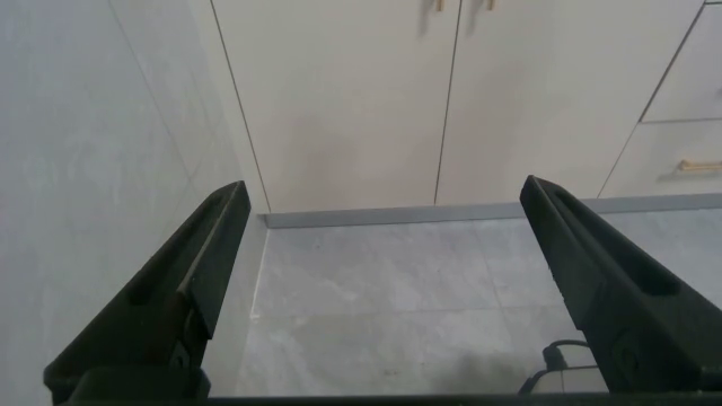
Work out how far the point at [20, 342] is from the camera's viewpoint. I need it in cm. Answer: approx. 32.7 cm
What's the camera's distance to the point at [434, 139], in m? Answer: approx. 0.794 m
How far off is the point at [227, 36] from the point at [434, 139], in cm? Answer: approx. 45.1 cm
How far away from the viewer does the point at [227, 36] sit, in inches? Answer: approx. 24.9 in
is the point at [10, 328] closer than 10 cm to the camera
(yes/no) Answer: no
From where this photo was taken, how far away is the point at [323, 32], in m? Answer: approx. 0.631 m
